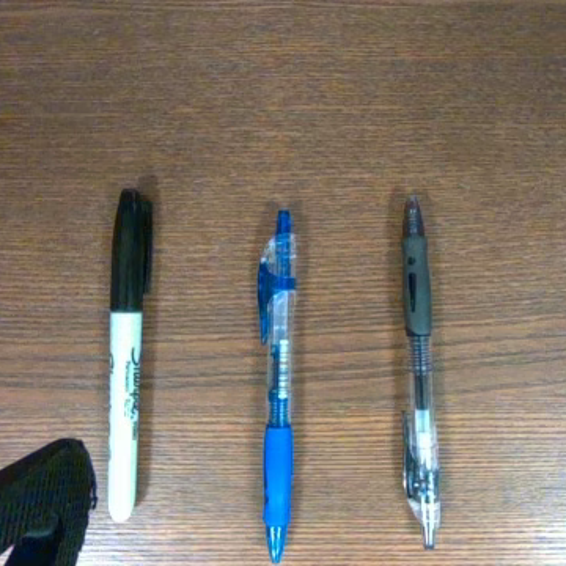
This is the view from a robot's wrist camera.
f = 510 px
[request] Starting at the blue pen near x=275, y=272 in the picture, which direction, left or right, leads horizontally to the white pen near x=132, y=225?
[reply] Left.
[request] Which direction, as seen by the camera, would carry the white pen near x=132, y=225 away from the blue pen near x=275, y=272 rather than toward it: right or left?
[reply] Left.
